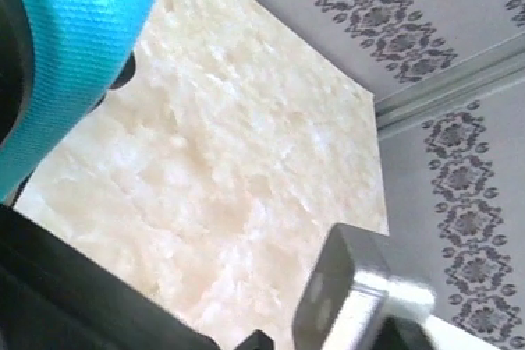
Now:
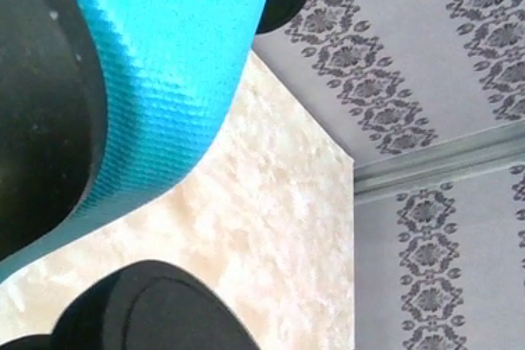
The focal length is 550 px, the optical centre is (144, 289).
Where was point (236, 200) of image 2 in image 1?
[251, 147]
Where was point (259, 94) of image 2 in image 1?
[264, 40]
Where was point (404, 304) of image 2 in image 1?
[442, 232]
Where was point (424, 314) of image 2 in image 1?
[463, 239]
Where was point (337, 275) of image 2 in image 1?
[368, 211]
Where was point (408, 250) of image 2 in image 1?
[440, 177]
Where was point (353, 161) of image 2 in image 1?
[372, 95]
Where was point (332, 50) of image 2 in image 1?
out of view
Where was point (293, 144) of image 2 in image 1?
[305, 85]
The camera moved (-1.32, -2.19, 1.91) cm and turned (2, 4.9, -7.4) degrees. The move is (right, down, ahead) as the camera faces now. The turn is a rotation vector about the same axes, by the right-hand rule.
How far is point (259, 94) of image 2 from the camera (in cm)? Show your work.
Match in image 1: (264, 40)
Lens distortion: small
With the camera's turn undone = (264, 40) rotated by (-2, -4.9, 7.4) degrees = (243, 81)
Shift in x = 243 - 259 = -16 px
Pixels from centre = 243 - 144 = 99 px
Depth = (focal length · move right - pixels from centre · move ahead) / shift = (550 · (-1.32) - 99 · 1.91) / (-16) = (-726 - 189.09) / (-16) = -915.09 / (-16) = 57.2 cm
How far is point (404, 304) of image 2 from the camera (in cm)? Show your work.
Match in image 1: (442, 232)
Lens distortion: small
With the camera's turn undone = (442, 232) rotated by (-2, -4.9, 7.4) degrees = (387, 287)
Shift in x = 387 - 404 = -17 px
Pixels from centre = 387 - 144 = 243 px
Depth = (focal length · move right - pixels from centre · move ahead) / shift = (550 · (-1.32) - 243 · 1.91) / (-17) = (-726 - 464.13) / (-17) = -1190.13 / (-17) = 70.0 cm
